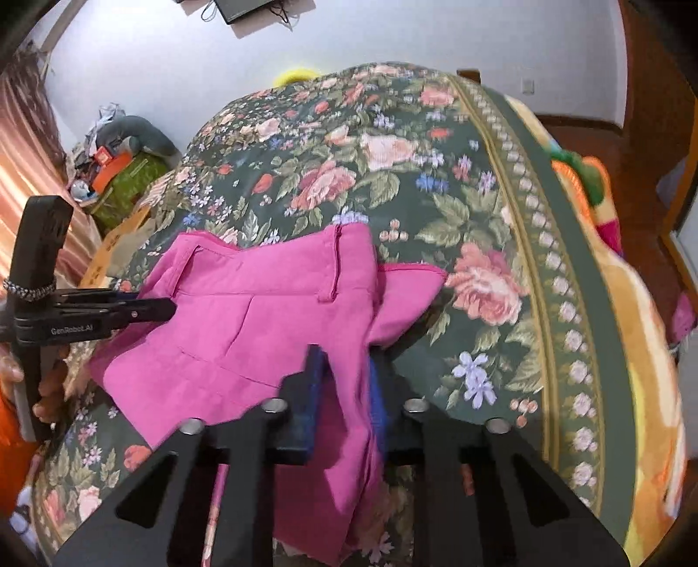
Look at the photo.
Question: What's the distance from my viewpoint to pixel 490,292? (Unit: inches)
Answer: Roughly 5.5 in

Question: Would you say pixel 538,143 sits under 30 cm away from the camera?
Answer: Yes

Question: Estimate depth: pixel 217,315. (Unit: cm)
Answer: Roughly 16.9 cm

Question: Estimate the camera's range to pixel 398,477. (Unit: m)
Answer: Roughly 0.095 m

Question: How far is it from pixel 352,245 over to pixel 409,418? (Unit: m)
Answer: Roughly 0.106 m

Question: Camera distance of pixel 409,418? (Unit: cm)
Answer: Roughly 7.2 cm

